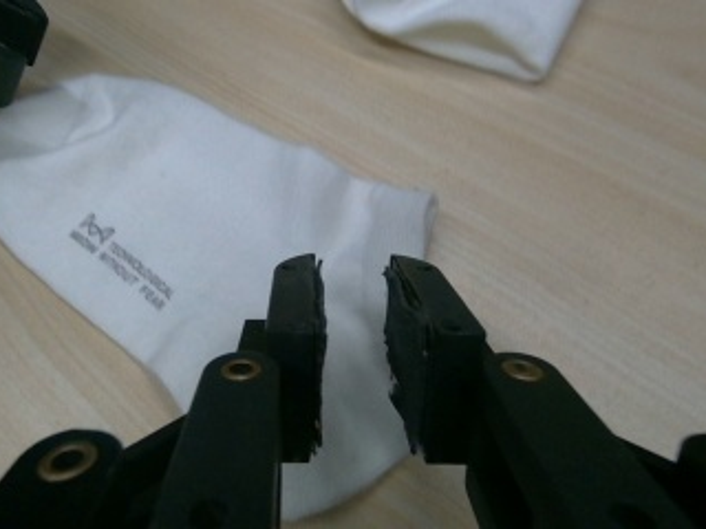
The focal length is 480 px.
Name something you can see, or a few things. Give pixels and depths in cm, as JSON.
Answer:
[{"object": "sock", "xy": [206, 254], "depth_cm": 13.9}]

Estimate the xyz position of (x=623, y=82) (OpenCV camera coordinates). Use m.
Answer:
(0.090, -0.061, 0.169)

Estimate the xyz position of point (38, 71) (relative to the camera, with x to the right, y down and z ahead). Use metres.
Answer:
(-0.127, -0.078, 0.182)

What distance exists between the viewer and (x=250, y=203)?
5.73 inches

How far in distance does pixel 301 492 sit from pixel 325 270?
55mm

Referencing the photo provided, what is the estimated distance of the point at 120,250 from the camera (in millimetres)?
144

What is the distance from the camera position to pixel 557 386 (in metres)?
0.068

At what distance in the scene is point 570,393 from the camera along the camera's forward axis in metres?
0.066

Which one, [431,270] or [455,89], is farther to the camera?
[455,89]

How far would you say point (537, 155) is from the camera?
156 millimetres

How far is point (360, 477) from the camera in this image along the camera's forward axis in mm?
114

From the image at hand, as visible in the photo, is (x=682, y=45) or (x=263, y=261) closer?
(x=263, y=261)

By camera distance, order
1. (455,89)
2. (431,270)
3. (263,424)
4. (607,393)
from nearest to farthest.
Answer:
(263,424) → (431,270) → (607,393) → (455,89)

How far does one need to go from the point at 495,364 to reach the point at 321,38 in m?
0.154

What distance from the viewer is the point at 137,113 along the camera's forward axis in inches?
6.41

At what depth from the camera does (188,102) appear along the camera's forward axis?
166mm

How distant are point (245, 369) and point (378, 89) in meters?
0.129

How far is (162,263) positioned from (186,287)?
0.040 ft
